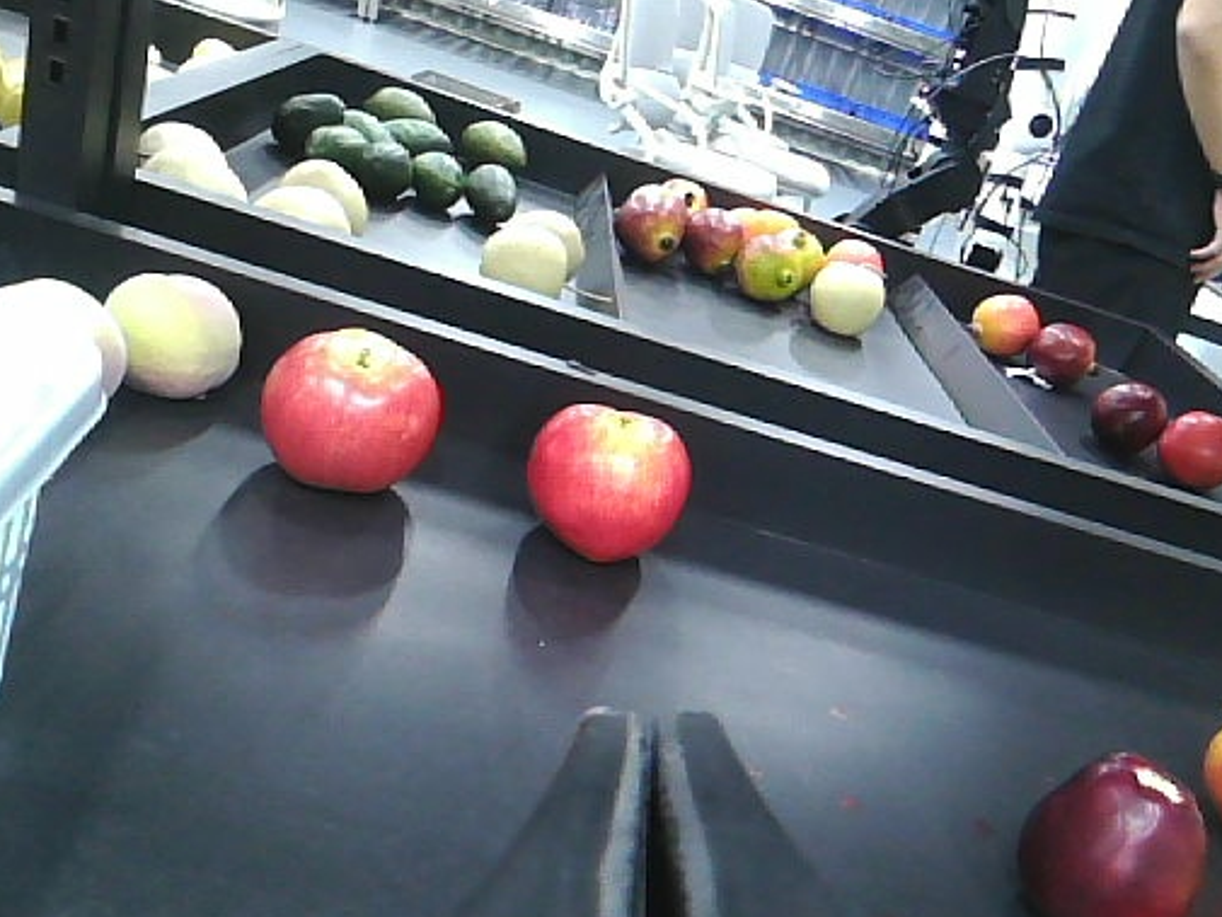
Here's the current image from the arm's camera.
(1) From where this photo was taken, how far away is the red apple at pixel [349, 400]?
Solution: 0.660 metres.
(2) What width must the gripper clear to close on the red apple at pixel [349, 400]?
Solution: 0.098 metres.
